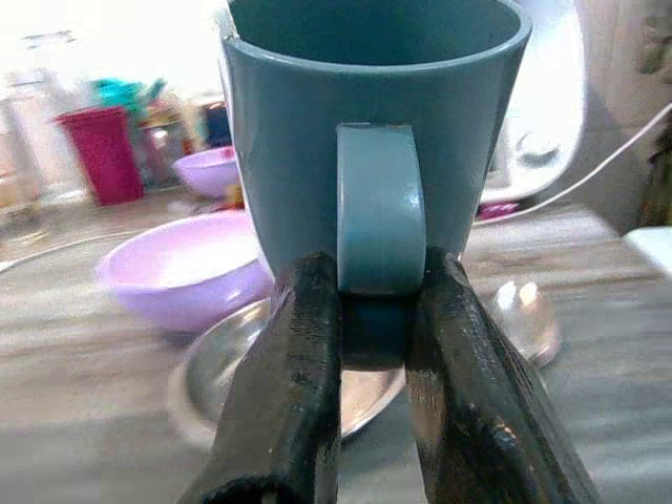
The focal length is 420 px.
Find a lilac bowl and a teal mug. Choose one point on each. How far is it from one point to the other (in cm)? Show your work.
Lilac bowl: at (194, 289), depth ≈ 28.0 cm
Teal mug: at (368, 104), depth ≈ 8.3 cm
Gap across the image ≈ 11.5 cm
Depth gap = 28.0 - 8.3 = 19.7 cm
Straight-line distance = sqrt(gap across the image^2 + depth gap^2) = sqrt(11.5^2 + 19.7^2) = 22.8 cm
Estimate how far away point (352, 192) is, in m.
0.08
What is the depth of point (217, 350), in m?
0.26
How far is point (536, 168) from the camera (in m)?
0.46
